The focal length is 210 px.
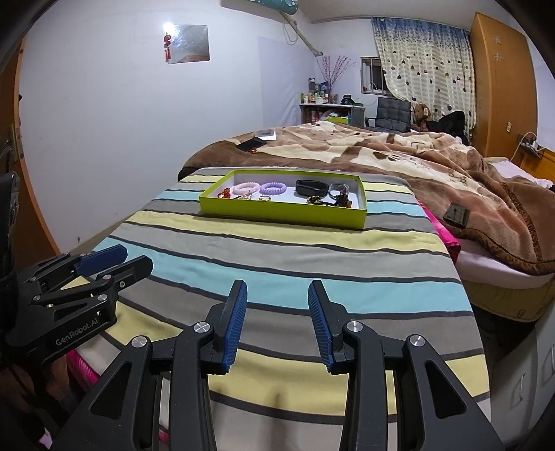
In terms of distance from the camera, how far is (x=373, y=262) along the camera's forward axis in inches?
9.44

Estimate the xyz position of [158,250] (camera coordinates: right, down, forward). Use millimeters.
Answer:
(-177, 26, 285)

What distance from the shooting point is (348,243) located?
27.4 cm

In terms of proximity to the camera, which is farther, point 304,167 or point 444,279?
point 304,167

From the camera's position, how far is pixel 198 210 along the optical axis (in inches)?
15.08

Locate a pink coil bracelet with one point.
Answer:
[245,189]

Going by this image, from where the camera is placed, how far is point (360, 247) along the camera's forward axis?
10.39 inches

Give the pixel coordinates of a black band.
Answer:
[311, 186]

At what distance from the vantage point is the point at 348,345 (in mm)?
72

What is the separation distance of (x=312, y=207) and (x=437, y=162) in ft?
3.19

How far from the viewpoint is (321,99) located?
233.6 centimetres

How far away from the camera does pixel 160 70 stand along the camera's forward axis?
1.06 m

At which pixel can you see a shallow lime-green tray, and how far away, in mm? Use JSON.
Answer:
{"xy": [281, 213], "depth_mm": 324}

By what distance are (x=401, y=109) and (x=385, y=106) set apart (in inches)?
8.15

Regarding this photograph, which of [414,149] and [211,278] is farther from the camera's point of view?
[414,149]

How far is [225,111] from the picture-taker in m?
1.68

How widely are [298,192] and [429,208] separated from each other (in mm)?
393

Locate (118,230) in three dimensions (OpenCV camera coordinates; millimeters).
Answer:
(-313, -5, 341)

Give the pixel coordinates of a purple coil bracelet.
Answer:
(273,188)

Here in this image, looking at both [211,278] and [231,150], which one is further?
[231,150]

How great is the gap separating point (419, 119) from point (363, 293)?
255.3cm
